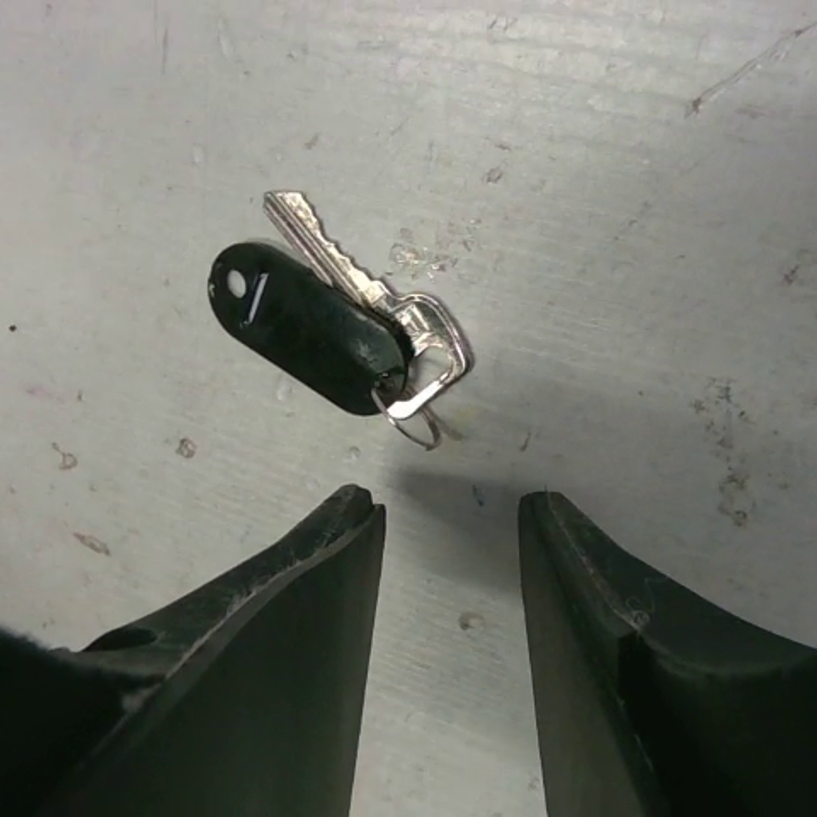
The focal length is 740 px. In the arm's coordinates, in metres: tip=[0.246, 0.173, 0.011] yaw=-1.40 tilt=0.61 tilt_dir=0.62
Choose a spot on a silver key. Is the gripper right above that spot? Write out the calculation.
Silver key: pixel (416, 310)
Where the gripper would land: (460, 479)
Offset right in the picture ≈ -0.009 m
Offset up in the picture ≈ 0.035 m
Picture right, in the arm's axes = (cos(yaw), sin(yaw)) = (cos(-1.40), sin(-1.40)) = (0.170, -0.985)
Picture up, in the arm's axes = (-sin(yaw), cos(yaw)) = (0.985, 0.170)
Move = offset right × picture right + offset up × picture up = -0.009 × (0.170, -0.985) + 0.035 × (0.985, 0.170) = (0.033, 0.015) m
New position = tip + move = (0.246, 0.173) + (0.033, 0.015) = (0.279, 0.188) m
Length of the move = √(0.033² + 0.015²) = 0.036 m
Lined up (within 0.02 m)? 0.036 ≥ 0.02, so no
